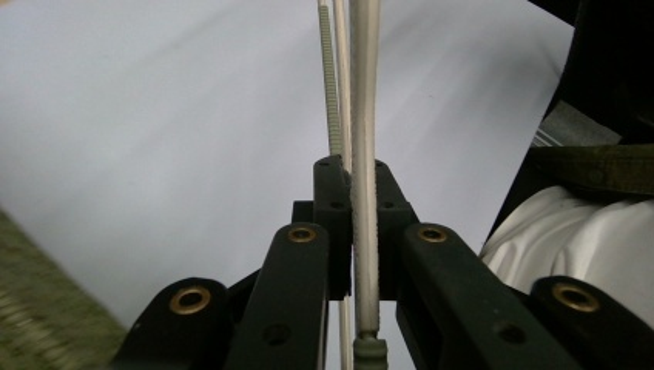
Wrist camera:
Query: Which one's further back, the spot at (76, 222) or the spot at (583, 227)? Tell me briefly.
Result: Probably the spot at (583, 227).
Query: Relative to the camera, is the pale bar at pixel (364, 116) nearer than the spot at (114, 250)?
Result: yes
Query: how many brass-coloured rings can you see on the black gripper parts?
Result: four
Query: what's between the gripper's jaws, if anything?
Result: a thin, whitish rod or cord
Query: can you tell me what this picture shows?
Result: it's a close-up of a black jointed gripper with long pale strands running up the middle, above a plain white surface, with some greenish fabric at the lower left and white crumpled material on the right.
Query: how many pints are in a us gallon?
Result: eight pints
